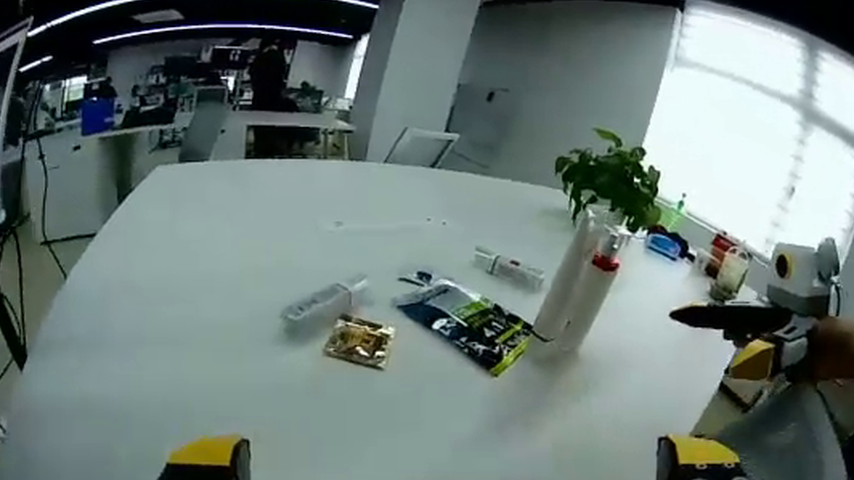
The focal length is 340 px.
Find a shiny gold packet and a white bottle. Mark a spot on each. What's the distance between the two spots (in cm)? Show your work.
Shiny gold packet: pixel (357, 339), depth ≈ 33.9 cm
White bottle: pixel (596, 281), depth ≈ 36.4 cm
Offset in the image plane ≈ 27.0 cm
Depth offset = 36.4 − 33.9 = 2.5 cm
Straight-line distance = √(offset in the image plane² + depth offset²) = √(27.0² + 2.5²) = 27.1 cm
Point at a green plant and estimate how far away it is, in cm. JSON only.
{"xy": [610, 177], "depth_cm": 91.3}
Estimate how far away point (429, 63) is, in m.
2.516
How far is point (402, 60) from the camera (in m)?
2.376
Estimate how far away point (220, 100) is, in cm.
270.6
